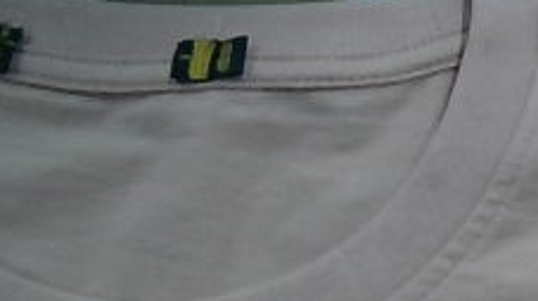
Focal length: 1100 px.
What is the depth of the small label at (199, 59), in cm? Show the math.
True size ~ 1.6 cm
Endpoints: (173, 61), (244, 58)
Size in the image = sqrt((244 - 173)**2 + (61 - 58)**2) = 71 px
Depth = focal length * true size / size in the image = 1100 * 1.6 / 71 = 24.8 cm
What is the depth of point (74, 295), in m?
0.24
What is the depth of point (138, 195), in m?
0.24
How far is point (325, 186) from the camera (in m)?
0.24
